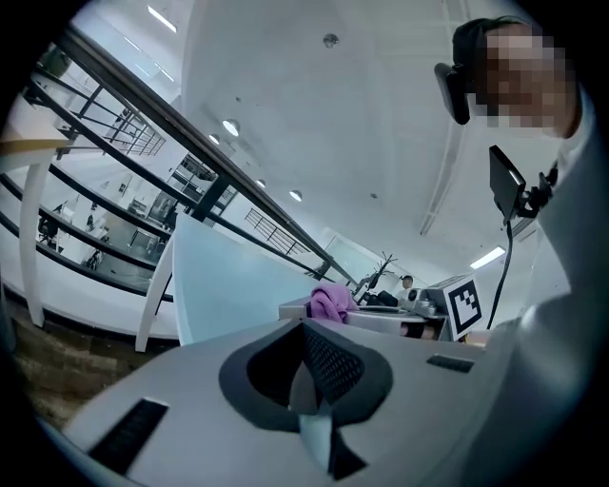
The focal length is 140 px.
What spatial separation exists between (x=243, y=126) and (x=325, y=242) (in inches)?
209.04

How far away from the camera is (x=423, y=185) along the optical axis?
2.49 metres

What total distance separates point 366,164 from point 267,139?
10.671 ft

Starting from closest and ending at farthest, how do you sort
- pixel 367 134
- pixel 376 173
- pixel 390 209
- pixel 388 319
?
pixel 388 319, pixel 367 134, pixel 376 173, pixel 390 209

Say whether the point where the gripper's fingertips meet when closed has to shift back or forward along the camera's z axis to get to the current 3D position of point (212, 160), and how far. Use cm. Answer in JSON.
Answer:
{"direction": "forward", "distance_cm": 33.3}

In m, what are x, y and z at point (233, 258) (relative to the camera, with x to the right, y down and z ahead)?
(-0.243, 0.047, 0.450)

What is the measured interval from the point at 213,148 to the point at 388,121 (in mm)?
2977

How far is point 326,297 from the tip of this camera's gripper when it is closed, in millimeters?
74

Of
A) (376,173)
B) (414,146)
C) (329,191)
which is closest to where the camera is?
(414,146)

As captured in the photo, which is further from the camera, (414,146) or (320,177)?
(320,177)

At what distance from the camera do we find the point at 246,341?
0.233 feet

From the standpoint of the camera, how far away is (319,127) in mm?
2817

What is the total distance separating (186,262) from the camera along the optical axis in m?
0.24

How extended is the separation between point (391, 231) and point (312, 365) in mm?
5261

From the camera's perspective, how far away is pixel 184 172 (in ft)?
16.18

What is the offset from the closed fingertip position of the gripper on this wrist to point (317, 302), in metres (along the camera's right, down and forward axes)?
(0.007, 0.023, 0.067)

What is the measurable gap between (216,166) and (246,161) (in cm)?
652.2

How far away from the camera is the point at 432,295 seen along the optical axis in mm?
159

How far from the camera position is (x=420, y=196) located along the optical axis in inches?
110.25

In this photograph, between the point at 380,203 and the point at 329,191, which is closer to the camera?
the point at 380,203

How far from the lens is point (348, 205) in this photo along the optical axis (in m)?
4.76

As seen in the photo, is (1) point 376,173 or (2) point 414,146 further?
(1) point 376,173

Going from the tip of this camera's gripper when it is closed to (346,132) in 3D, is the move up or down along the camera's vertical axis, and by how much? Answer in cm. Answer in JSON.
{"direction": "up", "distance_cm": 249.1}

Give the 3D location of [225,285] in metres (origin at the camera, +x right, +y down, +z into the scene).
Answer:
(-0.179, 0.093, 0.287)

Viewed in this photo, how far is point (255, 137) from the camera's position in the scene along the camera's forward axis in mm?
4142

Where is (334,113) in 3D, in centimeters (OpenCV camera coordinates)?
(58.8, -269.8, 231.0)

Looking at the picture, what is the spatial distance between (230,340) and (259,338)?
0.02m
